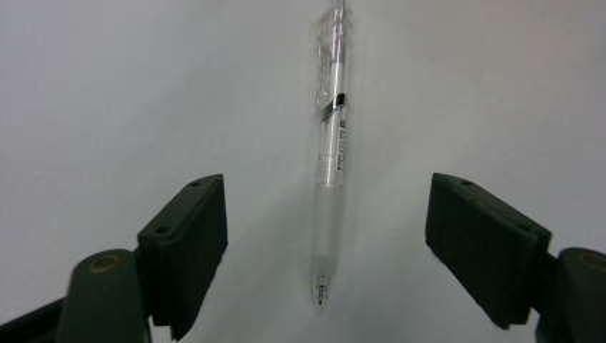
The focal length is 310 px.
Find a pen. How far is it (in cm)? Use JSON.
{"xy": [332, 153], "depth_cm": 14.1}
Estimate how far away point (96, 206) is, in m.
0.147
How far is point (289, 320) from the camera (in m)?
0.140
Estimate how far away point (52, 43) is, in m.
0.158
